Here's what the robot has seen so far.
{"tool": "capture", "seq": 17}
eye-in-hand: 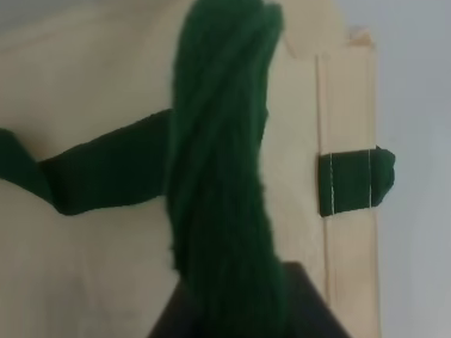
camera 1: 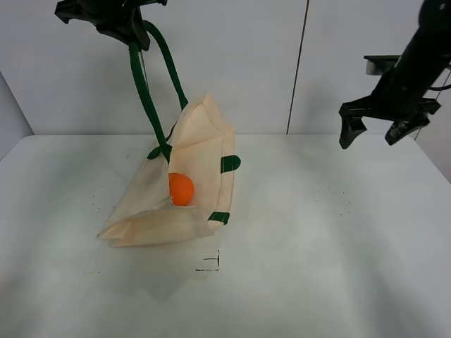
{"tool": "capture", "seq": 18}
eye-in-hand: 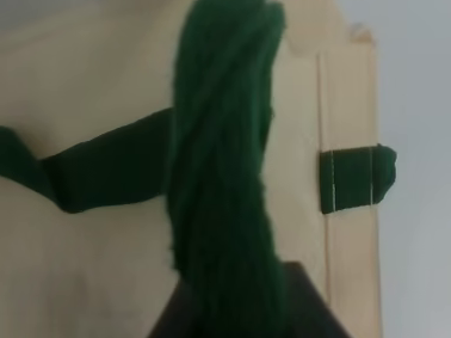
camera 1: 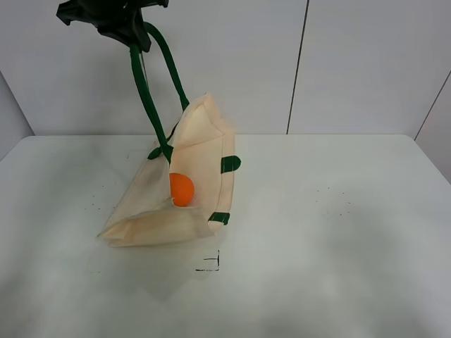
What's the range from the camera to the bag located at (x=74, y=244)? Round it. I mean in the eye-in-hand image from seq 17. Looks like 0.42 metres.
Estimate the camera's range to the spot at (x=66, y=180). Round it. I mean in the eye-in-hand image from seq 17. Its depth is about 0.42 metres.
